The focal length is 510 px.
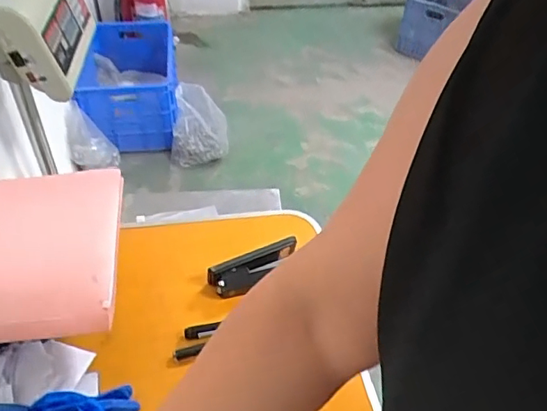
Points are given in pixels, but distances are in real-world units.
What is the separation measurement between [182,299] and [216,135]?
1242 millimetres

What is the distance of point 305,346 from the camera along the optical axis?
1.086 feet

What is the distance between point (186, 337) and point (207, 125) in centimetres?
127.6

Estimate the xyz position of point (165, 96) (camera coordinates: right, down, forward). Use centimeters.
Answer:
(-38.0, -38.3, 177.7)

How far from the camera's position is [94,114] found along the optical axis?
1.65 metres

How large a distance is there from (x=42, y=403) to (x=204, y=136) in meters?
1.39

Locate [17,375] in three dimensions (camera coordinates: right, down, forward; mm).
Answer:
(-272, 180, 538)

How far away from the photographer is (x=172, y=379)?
58.5 cm

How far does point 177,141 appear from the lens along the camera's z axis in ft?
6.09

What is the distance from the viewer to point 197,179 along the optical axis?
5.880 feet

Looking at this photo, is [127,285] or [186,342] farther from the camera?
[127,285]

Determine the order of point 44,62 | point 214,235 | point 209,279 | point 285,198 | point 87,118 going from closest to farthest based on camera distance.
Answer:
point 209,279, point 214,235, point 44,62, point 87,118, point 285,198

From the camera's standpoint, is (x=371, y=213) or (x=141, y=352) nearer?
(x=371, y=213)

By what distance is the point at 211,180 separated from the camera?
181.9cm

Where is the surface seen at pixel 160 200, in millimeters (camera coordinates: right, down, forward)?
(-364, -15, 1628)

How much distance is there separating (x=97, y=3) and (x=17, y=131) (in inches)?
33.12

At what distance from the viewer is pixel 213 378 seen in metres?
0.35

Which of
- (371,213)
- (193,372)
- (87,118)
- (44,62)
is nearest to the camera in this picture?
(371,213)

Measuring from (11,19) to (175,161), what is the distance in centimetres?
111.5

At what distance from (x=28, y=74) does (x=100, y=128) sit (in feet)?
2.71

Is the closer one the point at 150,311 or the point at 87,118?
the point at 150,311

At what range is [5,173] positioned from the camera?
1.18 m

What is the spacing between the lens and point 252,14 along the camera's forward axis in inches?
106.48
